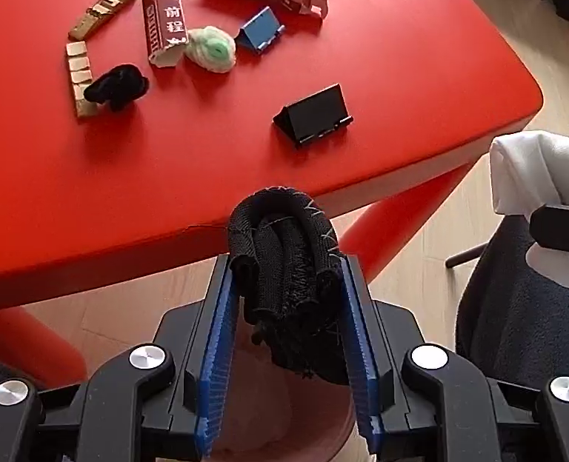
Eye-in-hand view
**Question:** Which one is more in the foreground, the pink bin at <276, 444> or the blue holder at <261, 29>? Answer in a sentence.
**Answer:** The nearer to the camera, of the pink bin at <276, 444> and the blue holder at <261, 29>, is the blue holder.

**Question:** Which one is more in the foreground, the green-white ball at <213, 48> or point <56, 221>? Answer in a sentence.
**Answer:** The nearer to the camera, of the green-white ball at <213, 48> and point <56, 221>, is point <56, 221>.

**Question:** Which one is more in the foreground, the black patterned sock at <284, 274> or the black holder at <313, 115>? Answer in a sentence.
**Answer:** The nearer to the camera, of the black patterned sock at <284, 274> and the black holder at <313, 115>, is the black patterned sock.

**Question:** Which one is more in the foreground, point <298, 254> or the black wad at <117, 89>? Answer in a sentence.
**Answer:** The nearer to the camera, of point <298, 254> and the black wad at <117, 89>, is point <298, 254>.

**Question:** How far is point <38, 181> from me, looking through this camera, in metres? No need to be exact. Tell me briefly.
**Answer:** The z-distance from the camera to point <38, 181> is 0.20 m.

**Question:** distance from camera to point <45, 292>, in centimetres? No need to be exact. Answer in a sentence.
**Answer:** From the viewpoint of this photo, point <45, 292> is 21 cm away.

